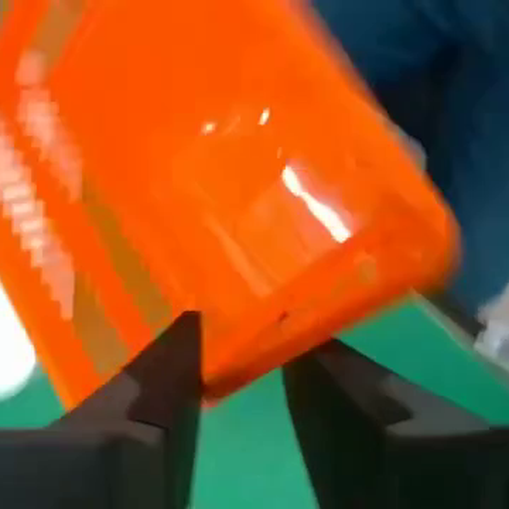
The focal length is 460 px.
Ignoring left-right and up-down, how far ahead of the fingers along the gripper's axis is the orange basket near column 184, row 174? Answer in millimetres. 69 millimetres.
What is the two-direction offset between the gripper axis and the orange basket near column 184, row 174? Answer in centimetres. 1.6 centimetres left and 2.8 centimetres up.
